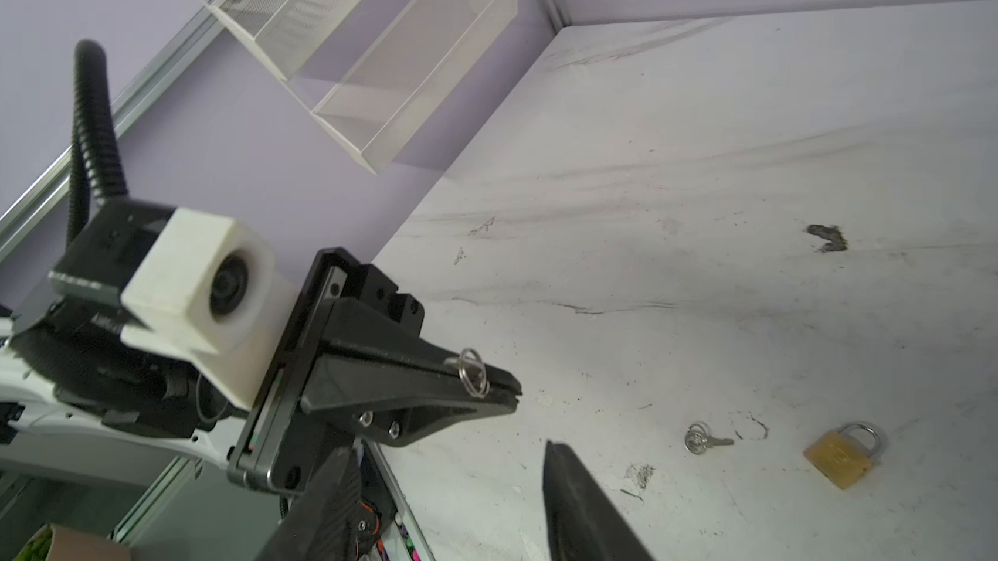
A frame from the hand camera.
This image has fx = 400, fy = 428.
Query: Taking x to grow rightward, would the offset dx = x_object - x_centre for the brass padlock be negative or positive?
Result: Positive
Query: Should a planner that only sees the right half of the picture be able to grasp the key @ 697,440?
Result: Yes
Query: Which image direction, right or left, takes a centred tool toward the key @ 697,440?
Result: Right
